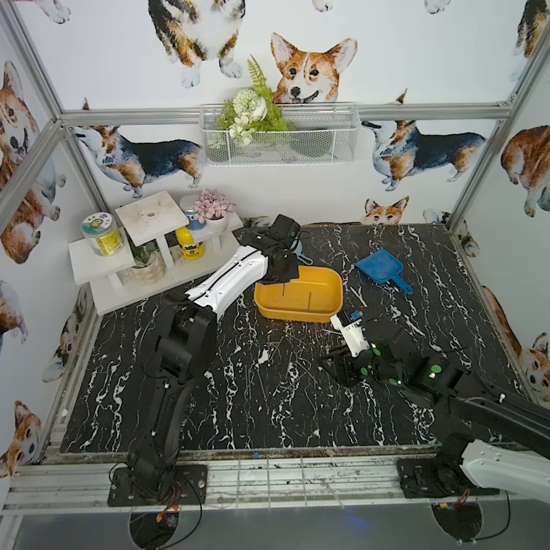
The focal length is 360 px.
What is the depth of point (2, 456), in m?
0.734
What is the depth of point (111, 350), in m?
0.957
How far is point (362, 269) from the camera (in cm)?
111.8
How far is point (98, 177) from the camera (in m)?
1.104
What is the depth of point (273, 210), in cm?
123.8
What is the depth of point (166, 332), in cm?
57.7
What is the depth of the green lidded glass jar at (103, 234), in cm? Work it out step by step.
Edge pixels: (91, 212), (115, 255)
Real size ≈ 12.5 cm
Size in pixels = √((115 − 91)² + (255 − 212)²) = 49 px
Depth = focal length × real size / size in pixels = 360 × 12.5 / 49 = 91.8 cm
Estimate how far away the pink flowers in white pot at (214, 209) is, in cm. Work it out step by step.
Edge pixels: (203, 223), (224, 195)
Real size ≈ 9.4 cm
Size in pixels = √((224 − 203)² + (223 − 195)²) = 35 px
Depth = focal length × real size / size in pixels = 360 × 9.4 / 35 = 96.7 cm
